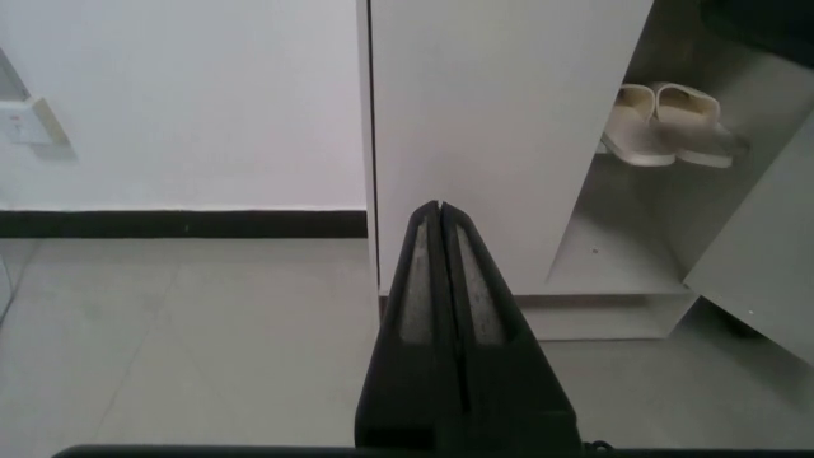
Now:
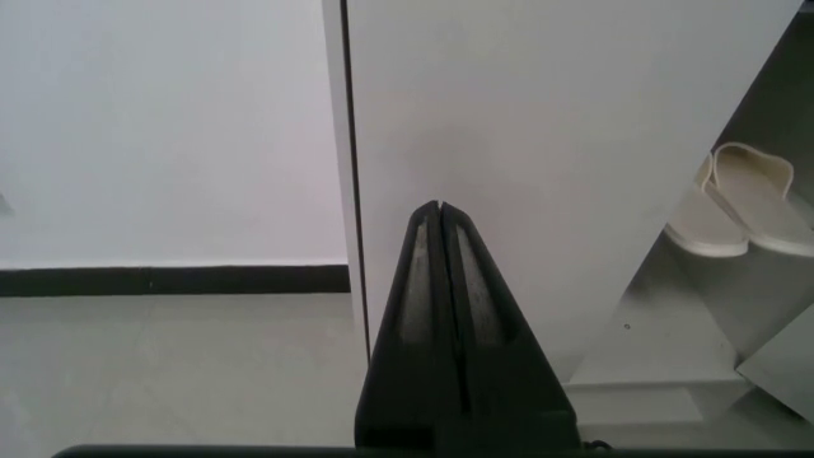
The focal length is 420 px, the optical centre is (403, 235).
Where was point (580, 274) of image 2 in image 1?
[544, 175]
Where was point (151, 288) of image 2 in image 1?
[187, 231]
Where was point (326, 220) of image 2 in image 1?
[341, 167]
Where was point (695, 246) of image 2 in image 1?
[631, 157]
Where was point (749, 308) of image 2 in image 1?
[692, 230]
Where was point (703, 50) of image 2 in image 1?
out of view
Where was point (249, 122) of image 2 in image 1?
[280, 77]
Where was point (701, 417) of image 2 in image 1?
[657, 330]
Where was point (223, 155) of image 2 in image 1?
[256, 106]
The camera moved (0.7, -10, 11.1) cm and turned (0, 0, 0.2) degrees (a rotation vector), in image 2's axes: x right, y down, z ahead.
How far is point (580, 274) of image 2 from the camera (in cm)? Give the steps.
Match in image 1: (544, 175)
Lens distortion: small
Corrected for the turn = (544, 175) rotated by (0, 0, -0.2) degrees = (544, 175)
Disparity in y = 175 - 274 = -99 px
Pixels from centre = 175 - 235 = -60 px
Depth = (focal length · move down - pixels from centre · move ahead) / disparity = (420 · (-10) - (-60) · 11.1) / (-99) = (-4200 - (-666)) / (-99) = -3534 / (-99) = 35.7 cm
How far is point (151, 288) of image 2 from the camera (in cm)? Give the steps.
Match in image 1: (187, 231)
Lens distortion: small
Corrected for the turn = (187, 231) rotated by (0, 0, -0.2) degrees = (187, 232)
Disparity in y = 232 - 288 = -56 px
Pixels from centre = 232 - 235 = -3 px
Depth = (focal length · move down - pixels from centre · move ahead) / disparity = (420 · (-10) - (-3) · 11.1) / (-56) = (-4200 - (-33.3)) / (-56) = -4166.7 / (-56) = 74.4 cm
